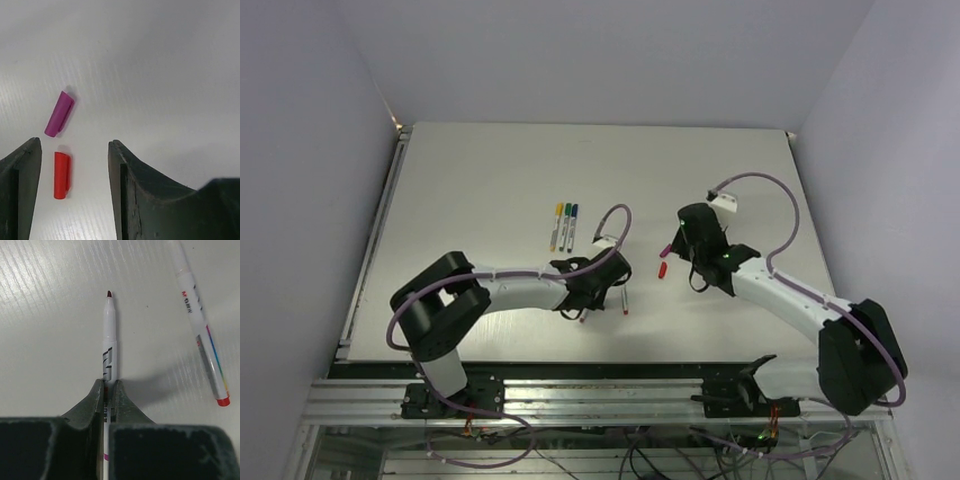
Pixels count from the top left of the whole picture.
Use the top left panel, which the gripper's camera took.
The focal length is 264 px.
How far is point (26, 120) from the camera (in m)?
0.25
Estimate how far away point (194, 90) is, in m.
0.22
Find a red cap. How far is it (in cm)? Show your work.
Pixel: (60, 176)
Edge pixels: (63, 152), (63, 198)
Span in the image = 198 - 152 = 46 px
Real span ≈ 4.1 cm
Depth = focal length * real span / span in the image = 264 * 4.1 / 46 = 23.5 cm
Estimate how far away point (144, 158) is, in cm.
22.8
